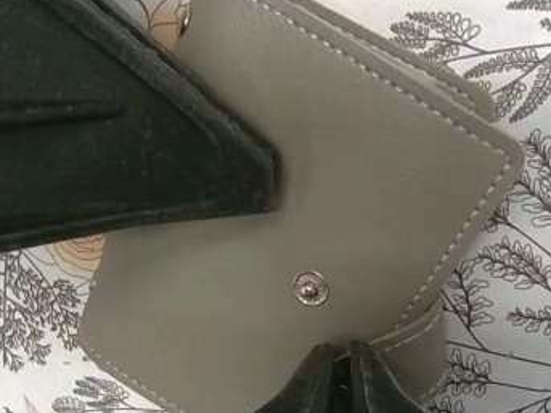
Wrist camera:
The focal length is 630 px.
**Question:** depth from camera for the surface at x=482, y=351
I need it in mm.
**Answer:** Approx. 148 mm

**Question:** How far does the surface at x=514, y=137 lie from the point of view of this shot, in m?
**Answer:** Approx. 0.136 m

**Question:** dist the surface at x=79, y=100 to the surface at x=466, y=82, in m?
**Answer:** Approx. 0.079 m

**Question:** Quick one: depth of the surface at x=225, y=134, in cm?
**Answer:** Approx. 13.0 cm

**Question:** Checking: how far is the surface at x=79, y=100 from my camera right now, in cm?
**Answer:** Approx. 12.2 cm

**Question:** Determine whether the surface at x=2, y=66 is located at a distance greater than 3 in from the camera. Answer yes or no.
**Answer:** Yes

